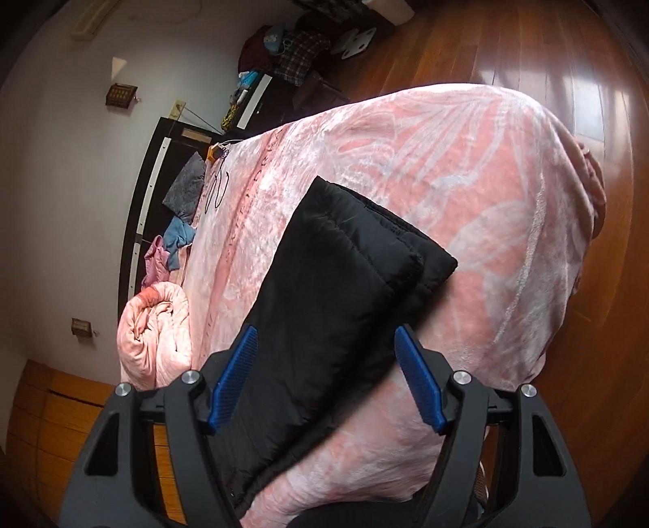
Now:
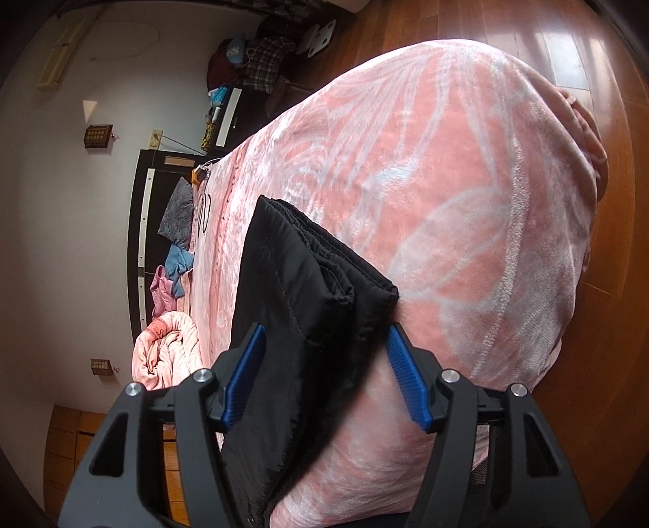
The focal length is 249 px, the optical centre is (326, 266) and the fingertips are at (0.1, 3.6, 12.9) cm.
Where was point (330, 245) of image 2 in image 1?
[401, 223]
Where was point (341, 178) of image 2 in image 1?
[410, 175]
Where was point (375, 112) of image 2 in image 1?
[444, 131]
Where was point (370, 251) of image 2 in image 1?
[434, 231]
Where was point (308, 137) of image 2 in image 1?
[368, 135]
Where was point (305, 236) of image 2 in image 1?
[374, 214]
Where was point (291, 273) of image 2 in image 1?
[368, 238]
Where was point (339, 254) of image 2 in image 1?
[410, 230]
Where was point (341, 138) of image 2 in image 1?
[410, 143]
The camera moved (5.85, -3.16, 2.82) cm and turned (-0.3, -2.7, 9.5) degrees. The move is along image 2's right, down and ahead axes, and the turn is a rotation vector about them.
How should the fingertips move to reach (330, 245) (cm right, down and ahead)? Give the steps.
In image 1: (401, 223)
Lens distortion: small
Without the rotation = (401, 223) rotated by (0.3, 2.7, -9.5) degrees = (406, 208)
Parallax in x = 406 - 330 = 76 px
Pixels from centre = 406 - 326 = 80 px
Depth = (focal length * move right - pixels from centre * move ahead) / parallax = (249 * 5.85 - 80 * 2.82) / 76 = (1456.65 - 225.6) / 76 = 1231.05 / 76 = 16.2 cm
Right of the camera = (x - centre x) * depth / focal length = (330 - 326) * 16.2 / 249 = 0.3 cm
Down from the camera = (y - centre y) * depth / focal length = (245 - 266) * 16.2 / 249 = -1.4 cm
From the fingertips = (right, down, depth) - fingertips = (0.3, -1.4, 16.2) - (0.1, 3.6, 12.9) = (0.2, -5.0, 3.3) cm
Between the fingers? no
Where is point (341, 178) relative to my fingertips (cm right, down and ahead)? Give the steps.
In image 1: (410, 175)
Lens distortion: too large to triangulate
Depth: about 17.1 cm
Right of the camera: about 1.1 cm
Down from the camera: about -6.3 cm
From the fingertips = (right, down, depth) - fingertips = (1.1, -6.3, 17.1) - (0.1, 3.6, 12.9) = (1.0, -9.9, 4.2) cm
Between the fingers? no
